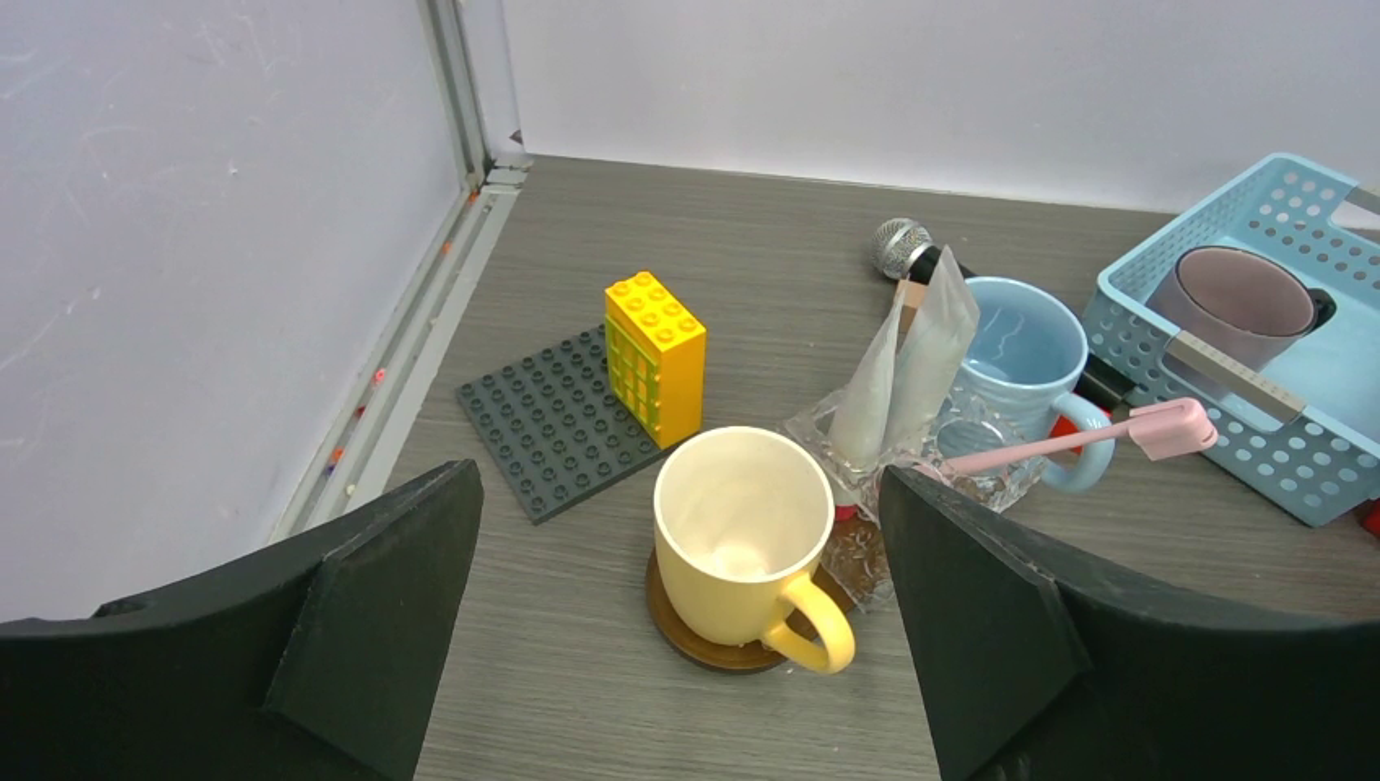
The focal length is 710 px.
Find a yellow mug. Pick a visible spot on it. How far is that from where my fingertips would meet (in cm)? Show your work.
Where the fingertips would meet: pixel (674, 479), depth: about 14.9 cm
Yellow mug: pixel (739, 539), depth: about 39.3 cm
Forward = object depth - fingertip depth = 39.3 - 14.9 = 24.4 cm
Right of the fingertips: about 3.1 cm
Down from the fingertips: about 6.4 cm
Total distance = sqrt(forward^2 + right^2 + down^2) = sqrt(24.4^2 + 3.1^2 + 6.4^2) = 25.4 cm
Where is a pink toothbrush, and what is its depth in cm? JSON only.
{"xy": [1081, 441], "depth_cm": 32.3}
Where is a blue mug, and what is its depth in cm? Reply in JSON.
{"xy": [1016, 349], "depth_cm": 46.2}
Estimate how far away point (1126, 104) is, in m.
0.636
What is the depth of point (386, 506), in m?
0.112
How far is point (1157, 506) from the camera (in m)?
0.465
